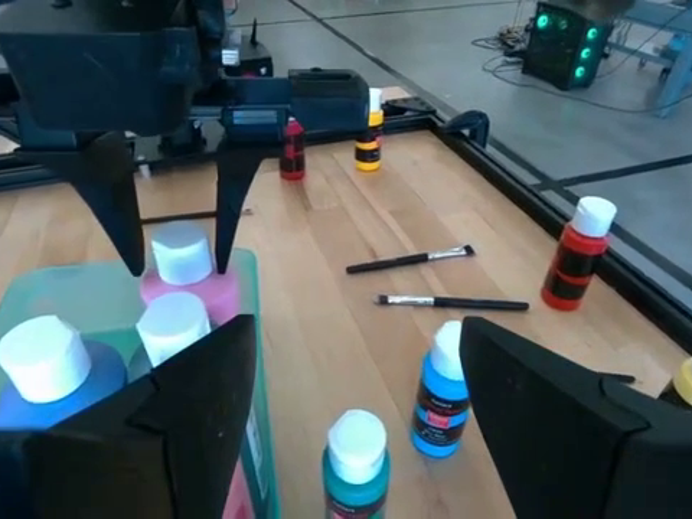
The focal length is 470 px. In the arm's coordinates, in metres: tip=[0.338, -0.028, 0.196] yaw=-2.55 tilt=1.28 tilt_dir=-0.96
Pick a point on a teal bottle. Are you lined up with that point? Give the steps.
Teal bottle: pixel (355, 459)
Spot straight below the gripper: below the picture
Error right in the picture: about 0.001 m
Error up in the picture: about 0.034 m
Picture right, in the arm's axes = (cos(yaw), sin(yaw)) = (cos(-2.55), sin(-2.55)) = (-0.830, -0.558)
Picture up, in the arm's axes = (-sin(yaw), cos(yaw)) = (0.558, -0.830)
Move = error right * picture right + error up * picture up = 0.001 * (-0.830, -0.558) + 0.034 * (0.558, -0.830) = (0.018, -0.029) m
Goal = tip + move = (0.338, -0.028) + (0.018, -0.029) = (0.356, -0.057) m
Length of the move = sqrt(0.018^2 + (-0.029)^2) = 0.034 m
Lined up (within 0.02 m)? 0.034 >= 0.02, so no
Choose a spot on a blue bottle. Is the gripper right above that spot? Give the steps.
Blue bottle: pixel (441, 408)
Spot straight below the gripper: below the picture
Error right in the picture: about 0.056 m
Error up in the picture: about 0.088 m
Picture right, in the arm's axes = (cos(yaw), sin(yaw)) = (cos(-2.55), sin(-2.55)) = (-0.830, -0.558)
Picture up, in the arm's axes = (-sin(yaw), cos(yaw)) = (0.558, -0.830)
Move = error right * picture right + error up * picture up = 0.056 * (-0.830, -0.558) + 0.088 * (0.558, -0.830) = (0.003, -0.104) m
Goal = tip + move = (0.338, -0.028) + (0.003, -0.104) = (0.341, -0.132) m
Length of the move = sqrt(0.003^2 + (-0.104)^2) = 0.104 m
Lined up (within 0.02 m)? 0.104 >= 0.02, so no
